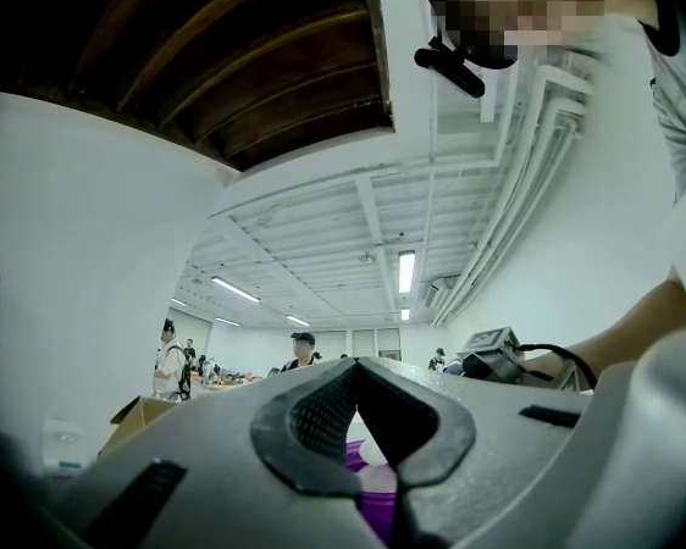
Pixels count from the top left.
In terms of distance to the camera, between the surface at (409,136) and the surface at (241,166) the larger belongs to the surface at (241,166).
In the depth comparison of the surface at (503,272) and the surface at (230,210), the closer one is the surface at (230,210).
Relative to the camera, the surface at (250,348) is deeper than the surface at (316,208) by 2.75 m.
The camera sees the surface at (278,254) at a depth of 2.73 m.
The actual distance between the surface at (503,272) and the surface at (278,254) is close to 3.25 m.
